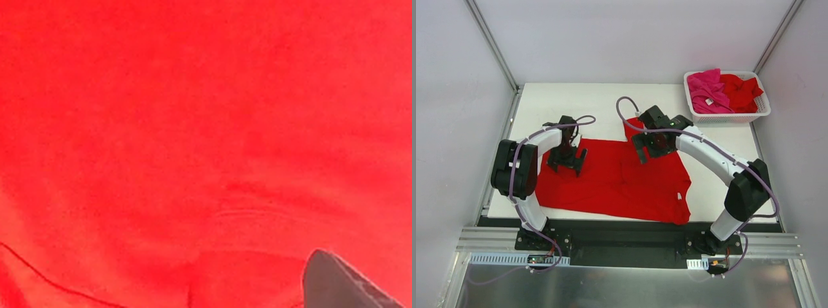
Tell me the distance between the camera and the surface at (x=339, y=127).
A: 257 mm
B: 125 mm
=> A: 257 mm
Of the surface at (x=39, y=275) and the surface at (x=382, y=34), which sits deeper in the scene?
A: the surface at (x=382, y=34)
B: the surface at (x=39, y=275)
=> B: the surface at (x=39, y=275)
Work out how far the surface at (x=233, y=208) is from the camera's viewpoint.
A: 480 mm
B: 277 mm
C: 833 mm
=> B: 277 mm
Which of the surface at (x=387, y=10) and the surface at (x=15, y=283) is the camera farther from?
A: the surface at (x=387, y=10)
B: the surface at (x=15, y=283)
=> B: the surface at (x=15, y=283)
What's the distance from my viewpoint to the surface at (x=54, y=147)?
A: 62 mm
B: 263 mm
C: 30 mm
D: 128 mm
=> B: 263 mm
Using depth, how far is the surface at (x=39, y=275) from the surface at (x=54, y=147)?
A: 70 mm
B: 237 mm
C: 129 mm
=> A: 70 mm
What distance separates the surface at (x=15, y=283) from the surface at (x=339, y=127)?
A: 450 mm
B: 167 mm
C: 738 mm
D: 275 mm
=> B: 167 mm
